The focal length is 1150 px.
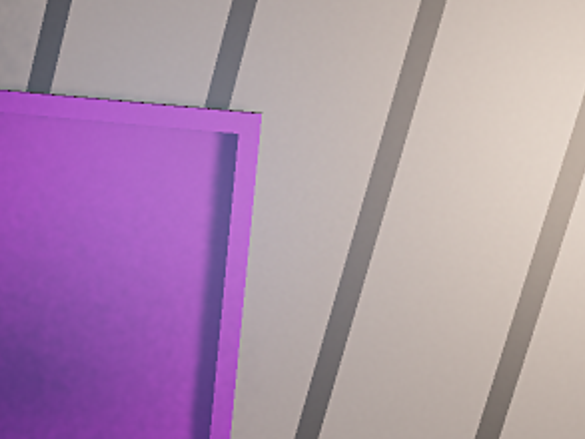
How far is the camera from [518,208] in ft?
0.899

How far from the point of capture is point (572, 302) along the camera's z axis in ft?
0.907

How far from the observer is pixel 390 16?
26.8 cm

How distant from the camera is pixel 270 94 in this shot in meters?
0.270

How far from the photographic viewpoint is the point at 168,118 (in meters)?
0.253

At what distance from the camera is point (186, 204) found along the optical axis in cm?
26.9
